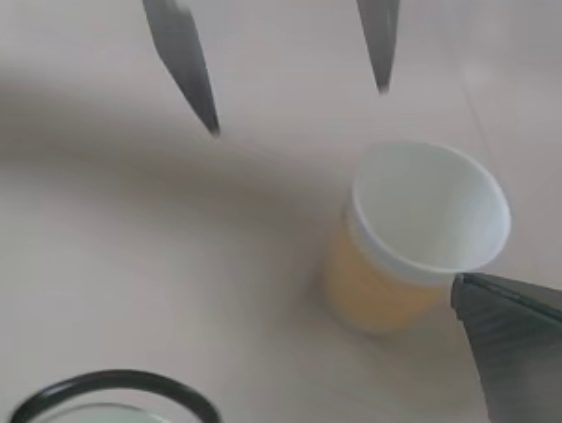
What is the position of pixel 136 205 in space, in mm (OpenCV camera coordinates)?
(-78, -3, 389)

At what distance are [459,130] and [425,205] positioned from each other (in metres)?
0.128

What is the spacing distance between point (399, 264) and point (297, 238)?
85 millimetres

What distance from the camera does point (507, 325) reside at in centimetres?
9.4

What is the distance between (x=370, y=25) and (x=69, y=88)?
20.6cm

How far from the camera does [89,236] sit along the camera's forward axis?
37.3 centimetres

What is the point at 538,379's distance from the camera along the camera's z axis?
88mm

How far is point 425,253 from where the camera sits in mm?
363

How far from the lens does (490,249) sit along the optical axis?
336 millimetres

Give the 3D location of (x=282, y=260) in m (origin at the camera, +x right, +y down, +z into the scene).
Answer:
(0.000, 0.026, 0.395)

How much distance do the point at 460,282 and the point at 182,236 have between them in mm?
290

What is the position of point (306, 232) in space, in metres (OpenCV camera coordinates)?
(0.013, 0.012, 0.407)

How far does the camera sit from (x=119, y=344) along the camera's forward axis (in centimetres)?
34.6

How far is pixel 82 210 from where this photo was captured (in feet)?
1.247

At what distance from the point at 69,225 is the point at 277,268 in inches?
4.40

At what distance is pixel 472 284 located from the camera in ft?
0.340

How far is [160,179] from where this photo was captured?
402 mm

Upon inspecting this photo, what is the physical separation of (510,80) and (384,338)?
22.6 cm
